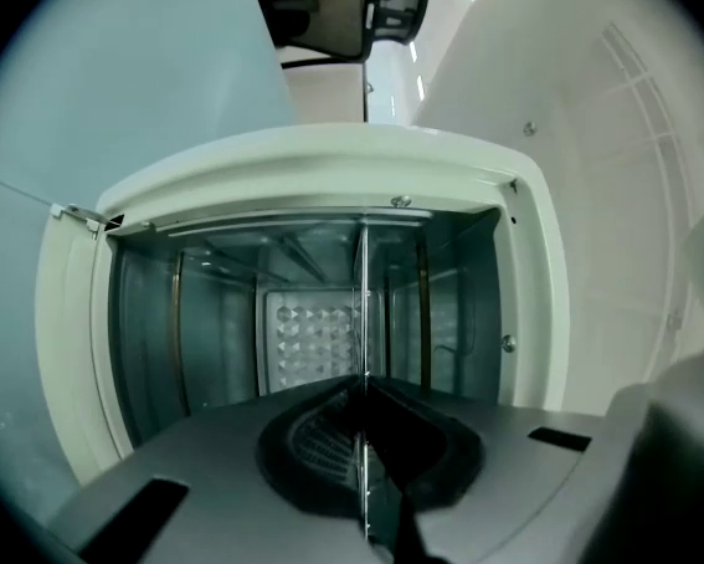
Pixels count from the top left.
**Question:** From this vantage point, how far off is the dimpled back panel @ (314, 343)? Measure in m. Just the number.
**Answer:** 0.297

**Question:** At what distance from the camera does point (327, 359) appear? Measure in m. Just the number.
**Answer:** 0.294

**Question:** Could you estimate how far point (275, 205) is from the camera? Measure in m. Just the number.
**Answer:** 0.065

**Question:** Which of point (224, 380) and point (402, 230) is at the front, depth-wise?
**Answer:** point (402, 230)

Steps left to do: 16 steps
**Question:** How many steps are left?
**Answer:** 16 steps are left.

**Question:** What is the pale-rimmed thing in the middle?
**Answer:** It is an open, box-like compartment with a pale frame.

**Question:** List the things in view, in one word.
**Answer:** Compartment

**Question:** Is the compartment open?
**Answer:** Yes, it's open.

